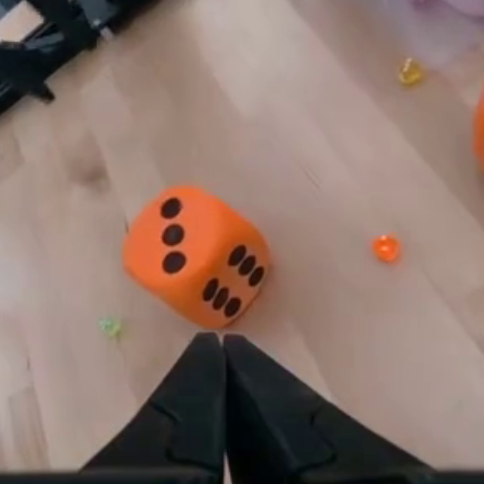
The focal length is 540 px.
If a tool must reach the tiny orange bead near 386,244 from the side facing the die near 197,251, is that right or left, from the camera's view?
left
If you covered the half of the photo that does show the tiny orange bead near 386,244, which half would stay visible, right or left?
left
